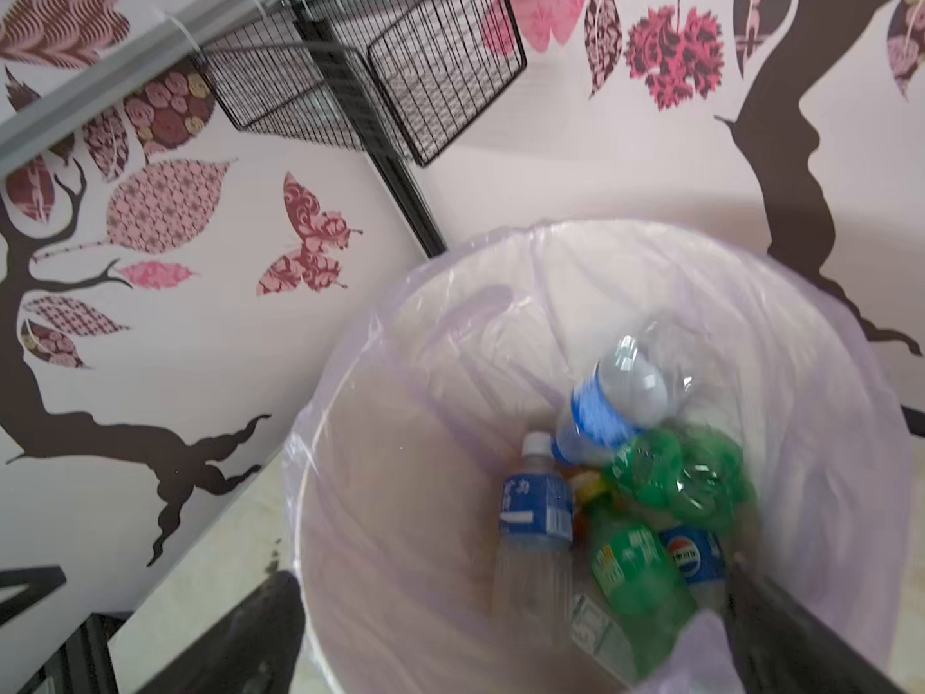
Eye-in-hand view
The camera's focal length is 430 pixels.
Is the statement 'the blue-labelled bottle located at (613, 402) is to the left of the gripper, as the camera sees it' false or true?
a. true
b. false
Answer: b
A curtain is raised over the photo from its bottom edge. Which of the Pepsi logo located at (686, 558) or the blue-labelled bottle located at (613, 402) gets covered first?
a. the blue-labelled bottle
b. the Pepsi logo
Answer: b
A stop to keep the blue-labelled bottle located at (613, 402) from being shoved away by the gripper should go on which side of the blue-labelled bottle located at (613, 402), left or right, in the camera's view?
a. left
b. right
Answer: b
